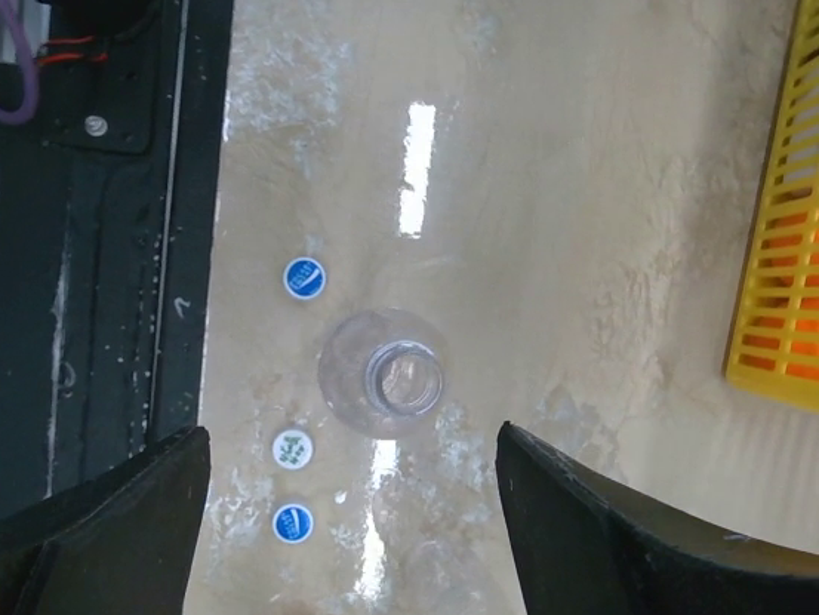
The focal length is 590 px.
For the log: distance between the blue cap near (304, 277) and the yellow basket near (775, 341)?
32.7 centimeters

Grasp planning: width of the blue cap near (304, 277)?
2.9 centimeters

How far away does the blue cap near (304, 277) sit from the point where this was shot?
40.2 centimeters

